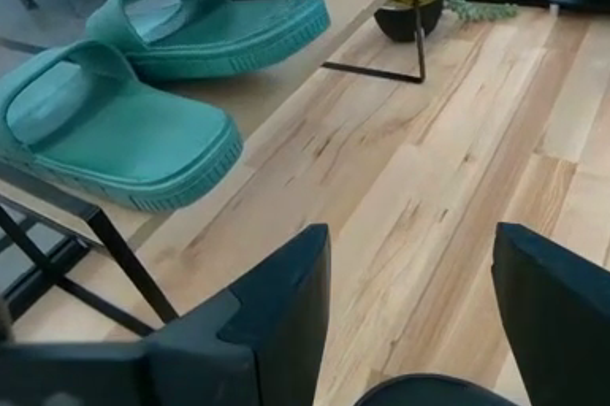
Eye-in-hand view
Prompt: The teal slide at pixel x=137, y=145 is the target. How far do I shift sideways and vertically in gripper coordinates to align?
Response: Shift 160 millimeters left and 50 millimeters down.

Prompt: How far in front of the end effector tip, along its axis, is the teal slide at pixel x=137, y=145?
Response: 215 millimeters or so.

